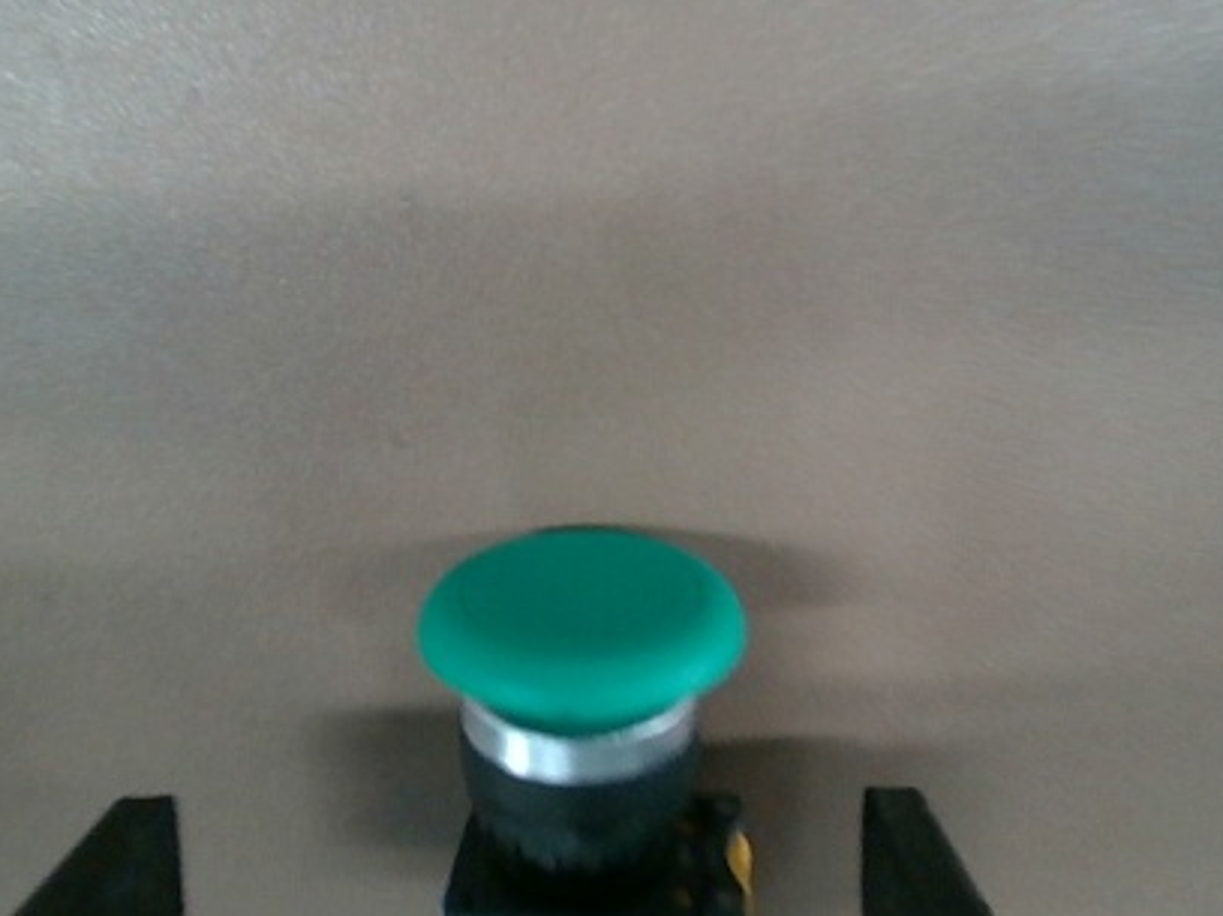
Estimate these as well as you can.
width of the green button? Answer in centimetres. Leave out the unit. 3.8
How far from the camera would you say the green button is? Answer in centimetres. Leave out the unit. 13.2
